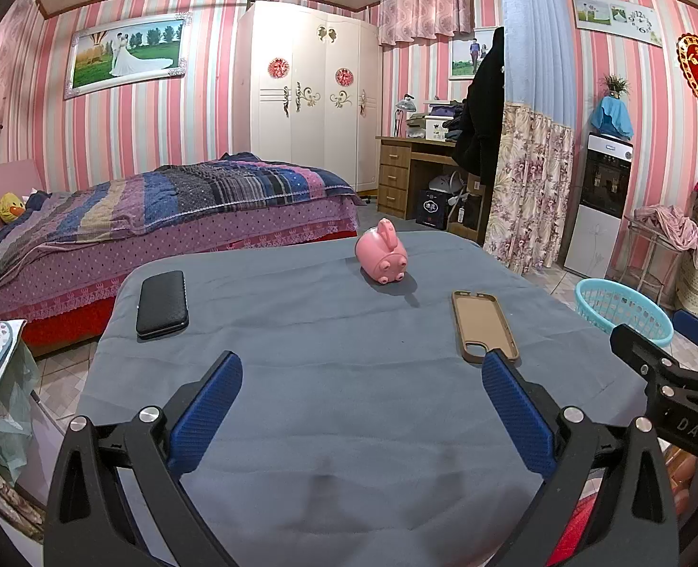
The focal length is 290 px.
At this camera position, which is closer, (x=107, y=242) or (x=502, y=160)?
(x=107, y=242)

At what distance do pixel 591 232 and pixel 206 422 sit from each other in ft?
7.377

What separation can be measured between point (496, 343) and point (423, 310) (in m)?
0.115

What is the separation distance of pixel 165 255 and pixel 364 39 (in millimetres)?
3065

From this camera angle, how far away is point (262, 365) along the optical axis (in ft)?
1.003

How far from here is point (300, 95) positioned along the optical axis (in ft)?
7.735

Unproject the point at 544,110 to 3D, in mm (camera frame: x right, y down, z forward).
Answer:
(962, -848, 1028)

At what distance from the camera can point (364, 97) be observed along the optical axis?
9.091ft

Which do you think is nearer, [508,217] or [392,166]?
[508,217]

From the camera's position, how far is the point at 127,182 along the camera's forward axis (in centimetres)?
160.6

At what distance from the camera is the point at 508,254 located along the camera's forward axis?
1290 millimetres

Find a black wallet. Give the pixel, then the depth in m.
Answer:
(163,304), 0.368 m

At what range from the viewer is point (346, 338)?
35.3cm

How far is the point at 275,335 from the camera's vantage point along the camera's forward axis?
0.351 meters

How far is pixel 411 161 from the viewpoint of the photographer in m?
2.324

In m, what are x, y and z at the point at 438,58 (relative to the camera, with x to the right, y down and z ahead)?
(0.874, -2.249, 2.203)

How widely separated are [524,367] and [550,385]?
0.042m

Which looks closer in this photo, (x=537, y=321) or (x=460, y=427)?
(x=460, y=427)
